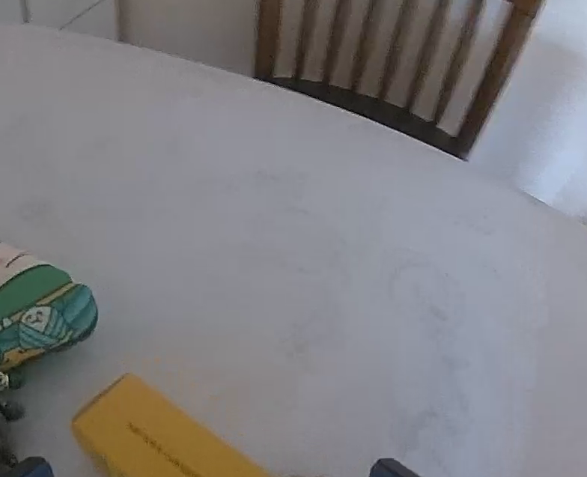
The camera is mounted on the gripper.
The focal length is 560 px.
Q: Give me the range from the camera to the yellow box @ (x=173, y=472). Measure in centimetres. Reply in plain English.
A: Close to 16.4 centimetres.
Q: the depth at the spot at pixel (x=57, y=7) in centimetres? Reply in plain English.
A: The depth is 86.3 centimetres.
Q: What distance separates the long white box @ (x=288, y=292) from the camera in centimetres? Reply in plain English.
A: This image doesn't seem to have a long white box in it.
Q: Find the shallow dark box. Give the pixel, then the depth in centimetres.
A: No shallow dark box in view, so I can't say.
